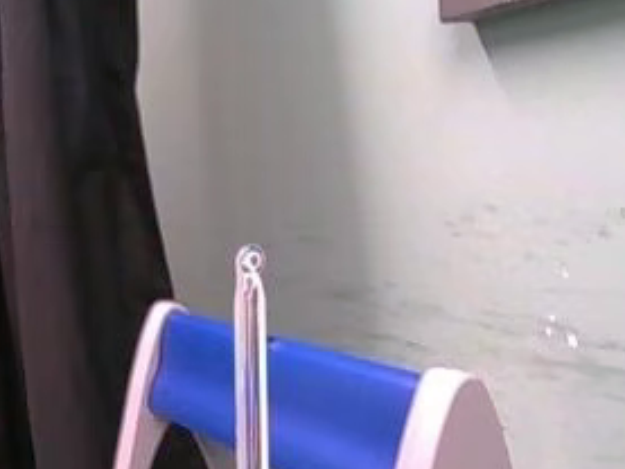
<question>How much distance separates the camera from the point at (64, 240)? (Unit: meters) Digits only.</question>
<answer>1.000</answer>
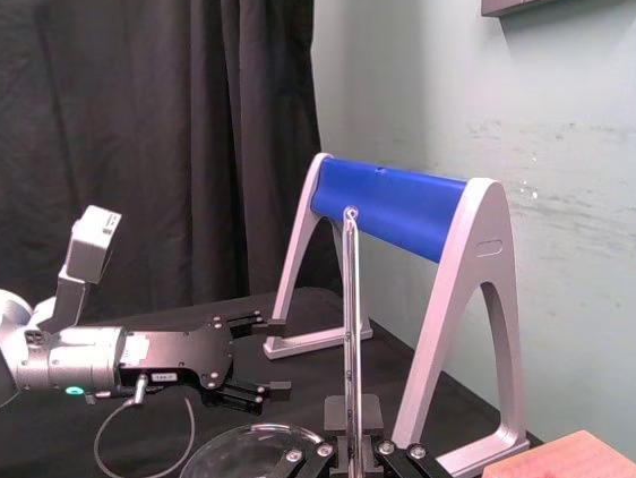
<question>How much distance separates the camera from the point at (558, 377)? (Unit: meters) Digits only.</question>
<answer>0.728</answer>
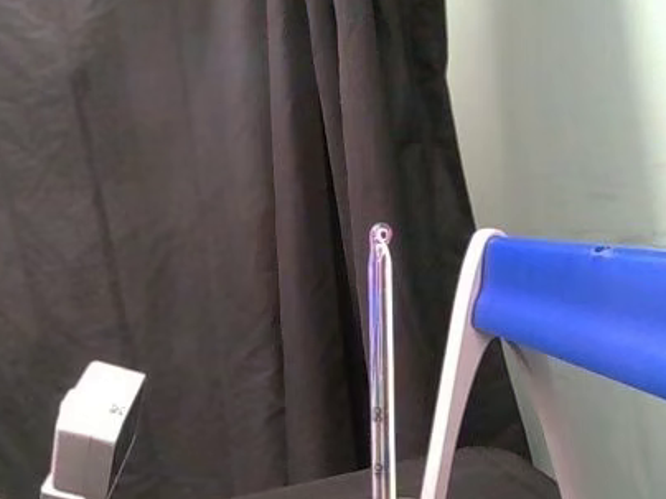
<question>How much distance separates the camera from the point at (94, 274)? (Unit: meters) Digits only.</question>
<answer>1.213</answer>
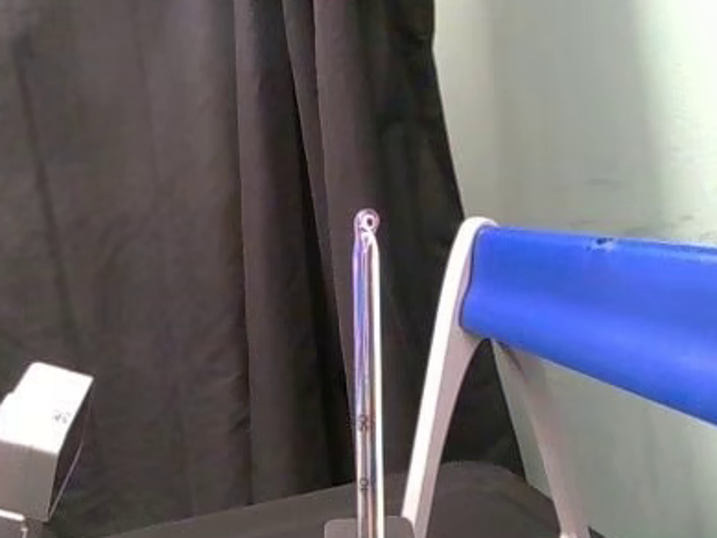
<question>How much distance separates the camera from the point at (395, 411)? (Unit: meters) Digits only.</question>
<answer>0.943</answer>
